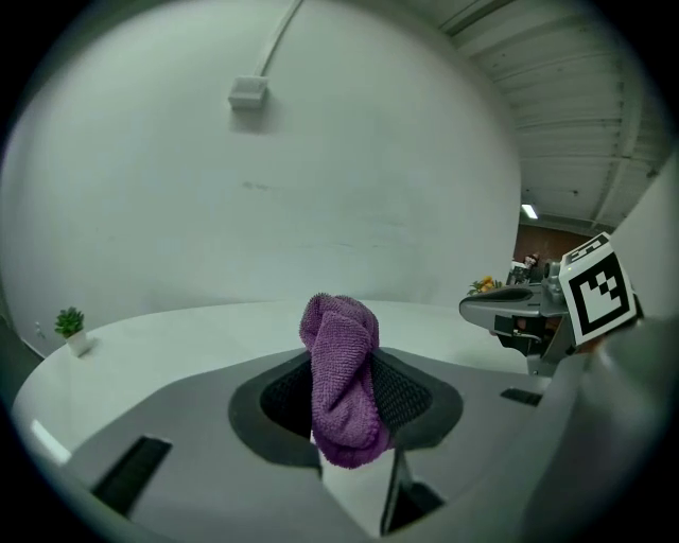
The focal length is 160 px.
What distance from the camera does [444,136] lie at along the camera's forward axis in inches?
19.35

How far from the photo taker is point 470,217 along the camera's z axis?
666mm

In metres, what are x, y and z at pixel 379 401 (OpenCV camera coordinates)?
(0.023, 0.083, 0.083)

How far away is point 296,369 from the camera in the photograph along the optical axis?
75 mm

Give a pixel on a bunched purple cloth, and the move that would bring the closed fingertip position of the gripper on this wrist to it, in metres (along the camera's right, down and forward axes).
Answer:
[342, 382], offset (-0.008, 0.010, -0.031)

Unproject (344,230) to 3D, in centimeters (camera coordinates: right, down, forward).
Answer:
(0.5, -11.6, 46.3)

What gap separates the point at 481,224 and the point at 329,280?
2.951ft

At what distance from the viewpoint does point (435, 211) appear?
22.41 inches

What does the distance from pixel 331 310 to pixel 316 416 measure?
0.07m

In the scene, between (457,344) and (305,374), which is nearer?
(305,374)

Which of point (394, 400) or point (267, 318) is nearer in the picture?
point (394, 400)

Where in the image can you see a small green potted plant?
(70, 323)

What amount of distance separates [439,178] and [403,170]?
0.20 metres

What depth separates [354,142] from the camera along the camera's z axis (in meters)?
0.40

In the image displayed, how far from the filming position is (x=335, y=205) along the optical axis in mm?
434

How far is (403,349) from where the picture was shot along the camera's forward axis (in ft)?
1.01

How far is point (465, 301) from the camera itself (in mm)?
175

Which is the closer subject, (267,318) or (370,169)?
(267,318)

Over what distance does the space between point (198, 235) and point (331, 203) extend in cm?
36.6
